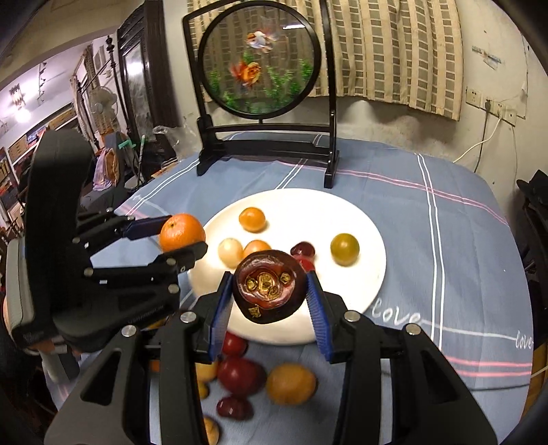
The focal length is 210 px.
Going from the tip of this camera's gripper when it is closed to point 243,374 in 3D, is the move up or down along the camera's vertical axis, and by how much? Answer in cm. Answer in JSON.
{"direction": "down", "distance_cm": 9.8}

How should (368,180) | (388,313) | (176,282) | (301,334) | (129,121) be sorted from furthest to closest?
(129,121), (368,180), (388,313), (301,334), (176,282)

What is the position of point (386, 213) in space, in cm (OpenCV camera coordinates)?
(19.3, -1.7, 31.8)

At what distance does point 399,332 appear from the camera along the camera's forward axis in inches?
2.49

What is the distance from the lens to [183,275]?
281 millimetres

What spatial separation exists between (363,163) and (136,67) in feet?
5.711

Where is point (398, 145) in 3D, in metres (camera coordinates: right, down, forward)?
(0.633, -0.391, 0.860)

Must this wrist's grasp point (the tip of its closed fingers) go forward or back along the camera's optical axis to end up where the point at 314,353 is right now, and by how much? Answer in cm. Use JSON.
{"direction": "forward", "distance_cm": 5.3}

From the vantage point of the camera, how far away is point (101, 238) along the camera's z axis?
13.1 cm

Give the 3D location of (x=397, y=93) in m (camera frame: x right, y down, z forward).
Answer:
(0.545, -0.563, 0.661)

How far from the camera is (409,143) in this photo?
0.819 meters

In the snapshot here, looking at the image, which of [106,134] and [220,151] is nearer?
[220,151]

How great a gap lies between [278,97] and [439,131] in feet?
2.771

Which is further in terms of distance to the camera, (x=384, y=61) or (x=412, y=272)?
(x=384, y=61)

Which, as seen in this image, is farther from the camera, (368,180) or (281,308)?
(368,180)

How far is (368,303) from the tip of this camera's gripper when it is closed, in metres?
0.119

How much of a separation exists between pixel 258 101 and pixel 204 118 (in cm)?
16.7

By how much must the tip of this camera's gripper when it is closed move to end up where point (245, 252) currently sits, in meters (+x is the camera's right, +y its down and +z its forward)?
(-0.034, 0.000, 0.133)

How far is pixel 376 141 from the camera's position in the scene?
35.88 inches

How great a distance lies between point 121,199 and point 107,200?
142 millimetres

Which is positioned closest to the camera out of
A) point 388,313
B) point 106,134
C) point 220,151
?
point 388,313

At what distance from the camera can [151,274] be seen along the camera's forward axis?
116 mm

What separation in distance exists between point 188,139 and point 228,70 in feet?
3.016

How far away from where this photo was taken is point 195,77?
1.369 feet

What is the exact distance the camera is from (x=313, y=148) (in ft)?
1.462

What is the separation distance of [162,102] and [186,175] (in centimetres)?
118.0

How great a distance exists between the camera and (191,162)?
582 mm
